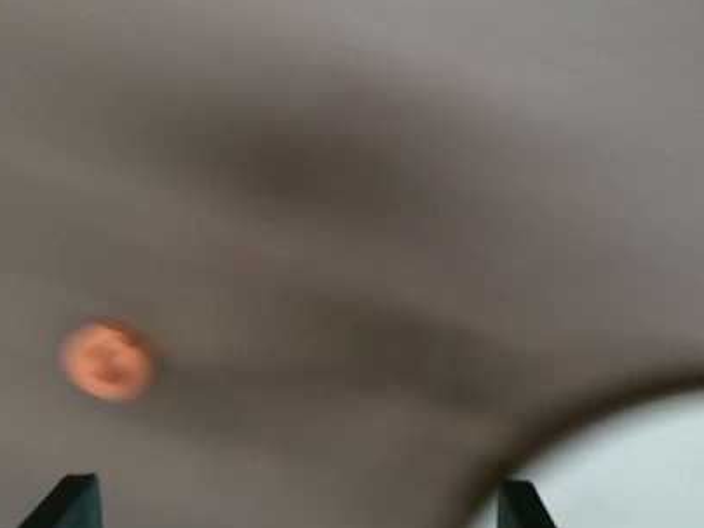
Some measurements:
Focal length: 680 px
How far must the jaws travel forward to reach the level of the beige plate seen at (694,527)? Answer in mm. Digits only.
69

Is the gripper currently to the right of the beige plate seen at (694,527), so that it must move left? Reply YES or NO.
NO

